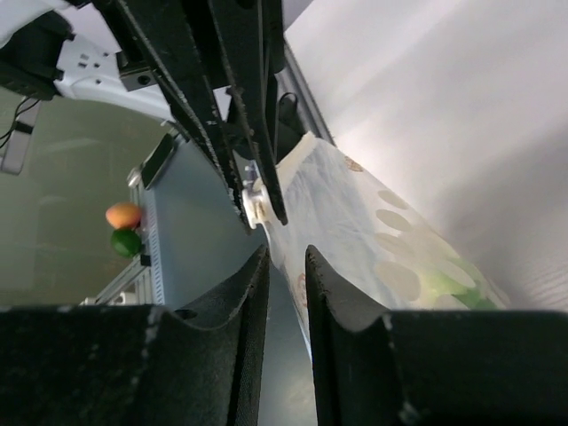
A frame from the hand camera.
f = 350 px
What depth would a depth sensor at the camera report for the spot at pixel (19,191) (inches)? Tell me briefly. Approximately 56.6 inches.
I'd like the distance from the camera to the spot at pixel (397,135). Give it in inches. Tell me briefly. Close to 17.4 inches.
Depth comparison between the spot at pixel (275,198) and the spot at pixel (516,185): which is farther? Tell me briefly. I'd go with the spot at pixel (516,185).
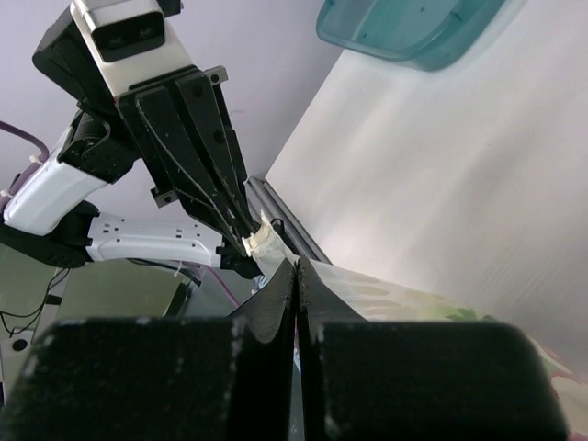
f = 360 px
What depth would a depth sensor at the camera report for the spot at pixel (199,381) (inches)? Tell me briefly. Approximately 1.2 inches.
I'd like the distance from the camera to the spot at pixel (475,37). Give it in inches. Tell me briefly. Close to 19.0 inches.
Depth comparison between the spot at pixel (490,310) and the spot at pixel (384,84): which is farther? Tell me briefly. I'd go with the spot at pixel (384,84).
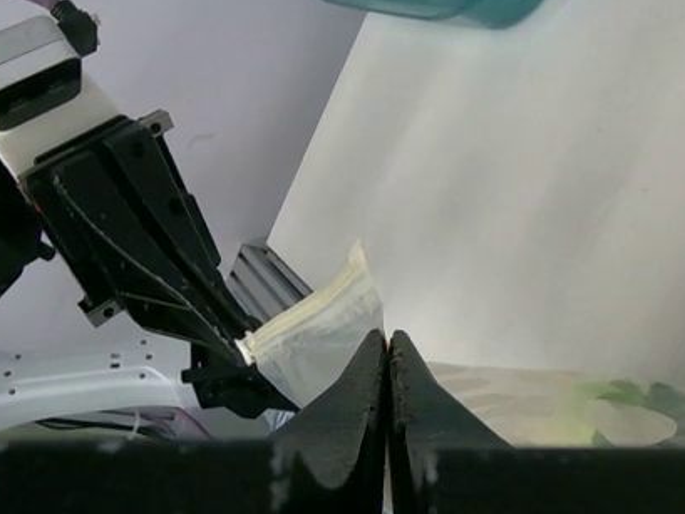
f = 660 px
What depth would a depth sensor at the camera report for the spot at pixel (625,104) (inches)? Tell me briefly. Approximately 18.2 inches.
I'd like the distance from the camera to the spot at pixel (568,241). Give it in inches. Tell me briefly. Close to 18.6 inches.
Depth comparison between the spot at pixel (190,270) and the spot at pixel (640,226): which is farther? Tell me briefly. I'd go with the spot at pixel (640,226).
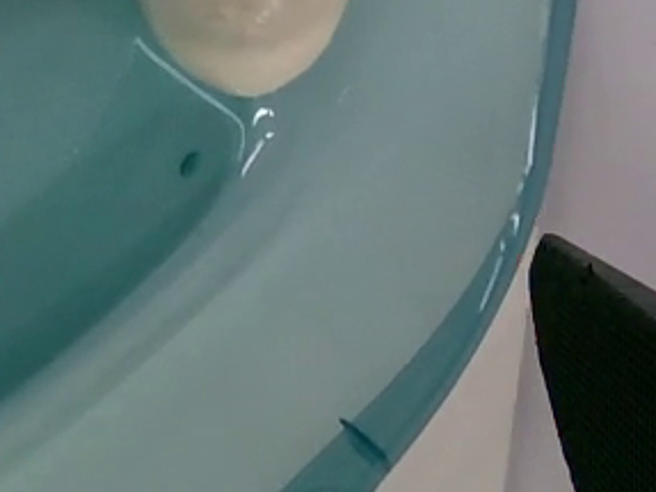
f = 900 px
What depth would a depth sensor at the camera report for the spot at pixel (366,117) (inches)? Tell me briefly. Approximately 13.2 inches.
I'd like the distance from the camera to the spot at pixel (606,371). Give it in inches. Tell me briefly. Close to 4.8 inches.
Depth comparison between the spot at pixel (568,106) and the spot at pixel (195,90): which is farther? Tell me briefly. I'd go with the spot at pixel (568,106).
